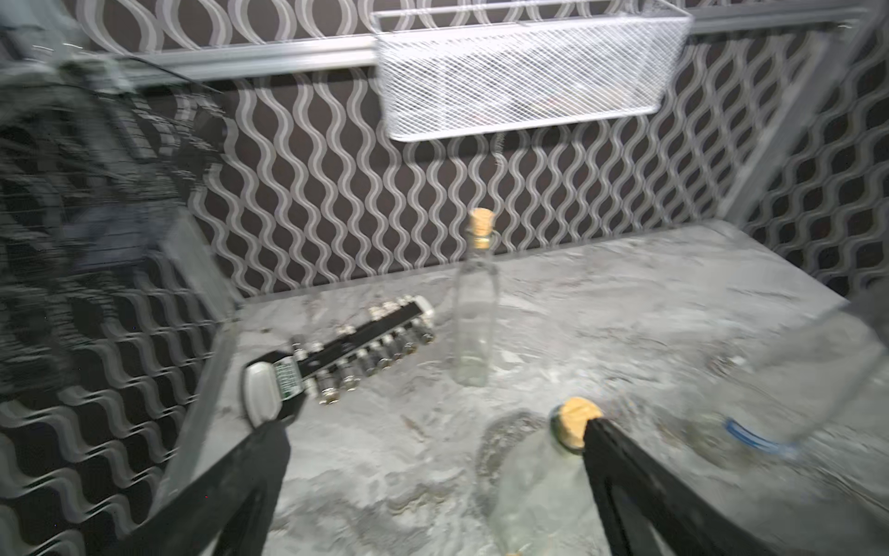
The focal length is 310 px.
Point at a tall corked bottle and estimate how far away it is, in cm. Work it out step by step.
Location: (477, 288)
Endpoints: (455, 296), (498, 298)
Span in pixels = √((498 - 455)² + (298 - 296)²) = 43 px
Physical span ≈ 5.1 cm
Depth = focal length × physical span / span in pixels = 310 × 5.1 / 43 = 36.8 cm
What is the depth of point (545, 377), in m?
0.486
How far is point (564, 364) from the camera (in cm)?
50.3
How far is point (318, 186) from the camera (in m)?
0.560
